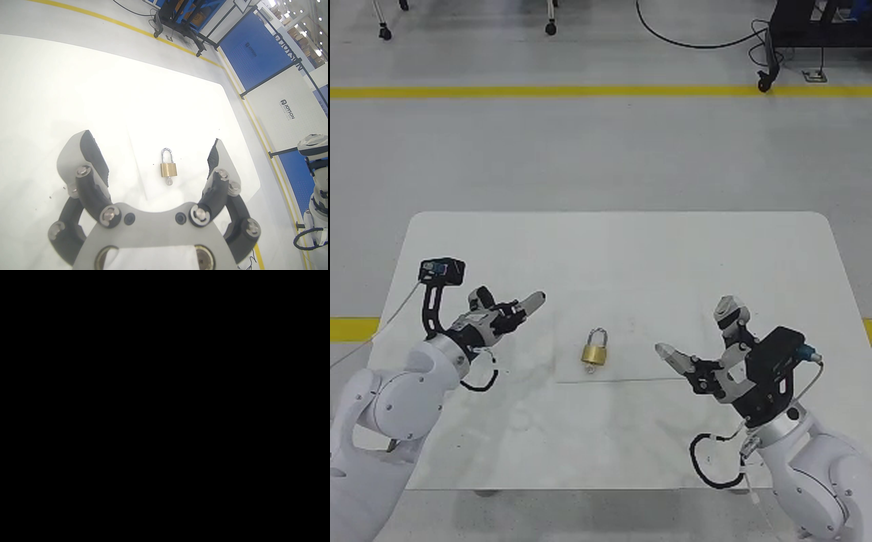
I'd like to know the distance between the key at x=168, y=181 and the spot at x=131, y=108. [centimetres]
21.3 cm.

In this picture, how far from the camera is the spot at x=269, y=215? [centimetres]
176.0 cm.

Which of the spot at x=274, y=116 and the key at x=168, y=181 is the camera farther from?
The spot at x=274, y=116.

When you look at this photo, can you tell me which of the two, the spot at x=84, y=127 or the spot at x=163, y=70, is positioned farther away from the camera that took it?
The spot at x=163, y=70.

